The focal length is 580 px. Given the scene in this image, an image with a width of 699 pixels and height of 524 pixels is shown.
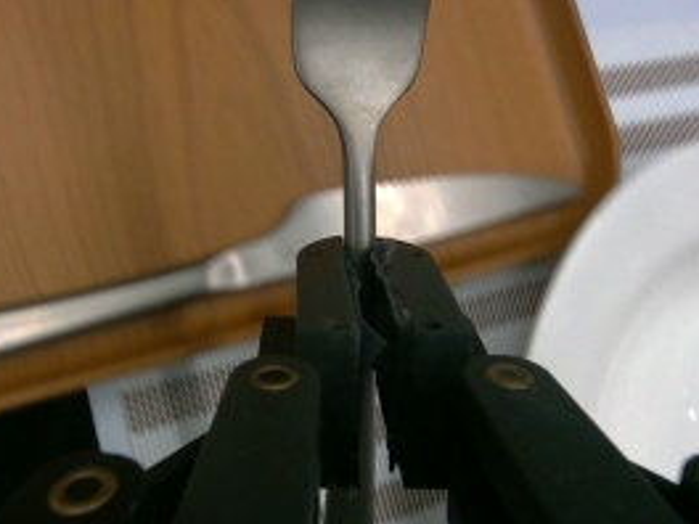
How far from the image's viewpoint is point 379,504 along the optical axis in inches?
6.72

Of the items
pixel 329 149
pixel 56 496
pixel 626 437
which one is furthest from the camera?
pixel 626 437

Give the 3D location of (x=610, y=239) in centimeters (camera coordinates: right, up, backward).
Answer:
(7.3, 0.6, -16.6)

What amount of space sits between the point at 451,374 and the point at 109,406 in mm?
112

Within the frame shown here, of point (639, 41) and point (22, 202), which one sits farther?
point (639, 41)

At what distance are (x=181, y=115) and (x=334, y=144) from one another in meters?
0.047

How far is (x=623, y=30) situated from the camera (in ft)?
0.745

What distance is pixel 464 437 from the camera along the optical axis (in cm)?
7.2

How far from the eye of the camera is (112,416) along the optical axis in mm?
152

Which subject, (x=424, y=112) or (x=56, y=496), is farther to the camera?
(x=424, y=112)

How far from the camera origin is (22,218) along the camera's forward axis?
14.9 centimetres

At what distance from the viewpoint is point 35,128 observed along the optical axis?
0.502 feet

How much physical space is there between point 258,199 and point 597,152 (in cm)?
11.8

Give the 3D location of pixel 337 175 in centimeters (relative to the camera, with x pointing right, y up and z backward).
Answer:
(-0.4, 2.7, -17.8)

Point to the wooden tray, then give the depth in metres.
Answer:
(19, 93), 0.153 metres

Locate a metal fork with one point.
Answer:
(356, 54)

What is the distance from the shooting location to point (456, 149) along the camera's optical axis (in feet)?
0.627

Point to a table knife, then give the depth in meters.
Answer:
[152, 292], 0.158 meters

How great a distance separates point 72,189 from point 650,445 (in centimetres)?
20.1

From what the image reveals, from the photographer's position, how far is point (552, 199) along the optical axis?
198 mm
